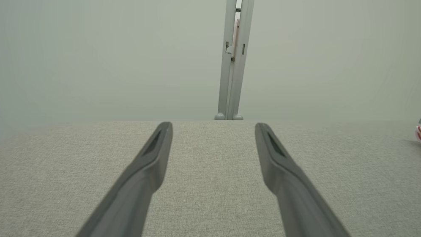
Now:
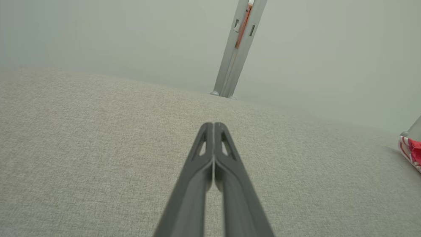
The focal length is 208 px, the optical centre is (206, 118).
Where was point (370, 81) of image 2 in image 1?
[374, 72]
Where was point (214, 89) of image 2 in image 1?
[219, 110]
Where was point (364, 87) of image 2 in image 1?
[370, 79]
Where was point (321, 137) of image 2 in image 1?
[332, 144]
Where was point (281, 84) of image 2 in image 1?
[283, 93]
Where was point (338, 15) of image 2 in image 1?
[325, 15]
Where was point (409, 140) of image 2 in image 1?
out of view
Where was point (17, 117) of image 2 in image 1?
[29, 182]
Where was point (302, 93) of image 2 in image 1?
[306, 97]
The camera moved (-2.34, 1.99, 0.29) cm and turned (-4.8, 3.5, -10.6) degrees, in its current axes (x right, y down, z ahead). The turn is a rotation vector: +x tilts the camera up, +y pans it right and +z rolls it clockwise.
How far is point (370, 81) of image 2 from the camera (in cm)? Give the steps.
Same point in image 1: (374, 72)
Lens distortion: too large to triangulate
Depth ≈ 81.4 cm
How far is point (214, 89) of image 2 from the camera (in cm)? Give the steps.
Same point in image 1: (219, 110)
Lens distortion: small
With the camera's turn undone = (219, 110) rotated by (4.8, -3.5, 10.6) degrees = (209, 94)
Shift in x = 209 - 214 = -5 px, too small to triangulate
Depth ≈ 80.1 cm
